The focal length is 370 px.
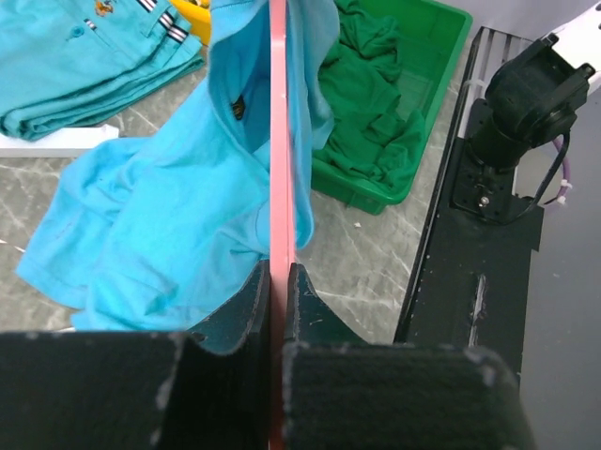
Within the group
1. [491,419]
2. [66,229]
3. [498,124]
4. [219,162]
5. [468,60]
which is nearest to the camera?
[491,419]

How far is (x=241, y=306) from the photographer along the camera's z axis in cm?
9.7

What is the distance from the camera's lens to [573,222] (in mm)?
448

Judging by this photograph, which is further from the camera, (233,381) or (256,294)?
(256,294)

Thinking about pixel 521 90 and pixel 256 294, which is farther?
pixel 521 90

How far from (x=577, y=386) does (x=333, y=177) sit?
31.8 cm

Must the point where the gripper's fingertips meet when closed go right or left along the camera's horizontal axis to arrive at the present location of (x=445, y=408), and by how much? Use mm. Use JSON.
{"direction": "right", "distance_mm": 18}

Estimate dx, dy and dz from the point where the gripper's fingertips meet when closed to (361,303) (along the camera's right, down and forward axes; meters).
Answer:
(0.070, 0.061, 0.231)

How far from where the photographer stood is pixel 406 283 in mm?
395

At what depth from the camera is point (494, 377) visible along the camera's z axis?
0.107ft

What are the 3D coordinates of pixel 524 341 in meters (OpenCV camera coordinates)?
(0.232, 0.118, 0.374)

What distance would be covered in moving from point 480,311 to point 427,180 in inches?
6.71

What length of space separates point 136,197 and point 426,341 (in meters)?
0.310

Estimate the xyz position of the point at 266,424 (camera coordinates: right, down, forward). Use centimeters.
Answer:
(-0.8, 4.9, 9.0)

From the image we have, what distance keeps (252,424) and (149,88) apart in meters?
0.502

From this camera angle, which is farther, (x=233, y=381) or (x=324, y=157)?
(x=324, y=157)

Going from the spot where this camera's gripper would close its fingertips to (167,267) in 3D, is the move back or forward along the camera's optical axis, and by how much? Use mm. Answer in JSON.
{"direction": "forward", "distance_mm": 166}

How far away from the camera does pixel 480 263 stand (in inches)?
16.18

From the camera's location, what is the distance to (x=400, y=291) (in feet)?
1.282

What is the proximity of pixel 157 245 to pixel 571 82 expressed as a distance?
15.97 inches

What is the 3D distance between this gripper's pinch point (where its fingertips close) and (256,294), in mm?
44

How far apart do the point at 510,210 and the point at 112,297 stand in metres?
0.443

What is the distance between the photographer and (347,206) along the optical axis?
43.0 centimetres

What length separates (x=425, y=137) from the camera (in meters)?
0.403

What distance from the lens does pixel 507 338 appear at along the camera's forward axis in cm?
37.3

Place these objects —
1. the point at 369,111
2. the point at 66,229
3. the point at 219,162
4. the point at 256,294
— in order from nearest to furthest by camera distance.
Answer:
1. the point at 256,294
2. the point at 219,162
3. the point at 66,229
4. the point at 369,111

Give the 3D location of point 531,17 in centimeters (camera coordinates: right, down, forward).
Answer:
(38.0, -34.5, 59.6)
